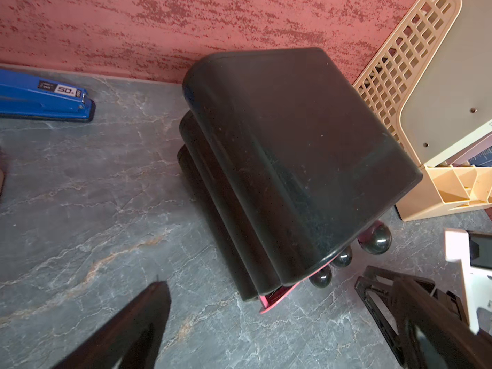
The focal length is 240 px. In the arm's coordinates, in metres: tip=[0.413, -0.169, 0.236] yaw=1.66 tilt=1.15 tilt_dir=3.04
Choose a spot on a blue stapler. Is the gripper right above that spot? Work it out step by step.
Blue stapler: at (50, 101)
Going straight down, the gripper lands at: (204, 325)
Error right in the picture ≈ -0.231 m
Error up in the picture ≈ 0.210 m
Picture right, in the arm's axes = (cos(yaw), sin(yaw)) = (cos(1.66), sin(1.66)) = (-0.089, 0.996)
Picture up, in the arm's axes = (-sin(yaw), cos(yaw)) = (-0.996, -0.089)
Move = error right × picture right + error up × picture up = -0.231 × (-0.089, 0.996) + 0.210 × (-0.996, -0.089) = (-0.189, -0.249) m
Goal = tip + move = (0.413, -0.169) + (-0.189, -0.249) = (0.224, -0.418) m
Distance to move = √((-0.189)² + (-0.249)²) = 0.313 m
Lined up (within 0.02 m)? 0.313 ≥ 0.02, so no
